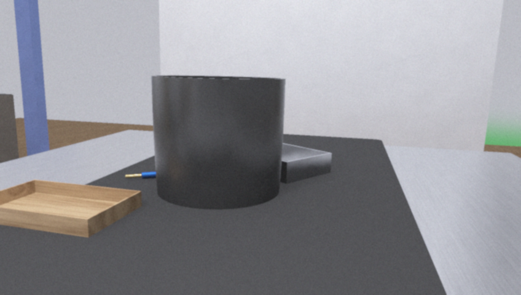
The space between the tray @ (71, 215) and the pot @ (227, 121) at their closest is 2.3 centimetres.
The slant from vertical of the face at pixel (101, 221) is 0 deg.
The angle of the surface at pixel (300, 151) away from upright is 0 deg.
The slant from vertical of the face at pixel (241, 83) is 0 deg.
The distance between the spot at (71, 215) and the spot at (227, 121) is 15.3 centimetres.
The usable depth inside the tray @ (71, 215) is 1.3 centimetres.
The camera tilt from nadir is 79 deg.
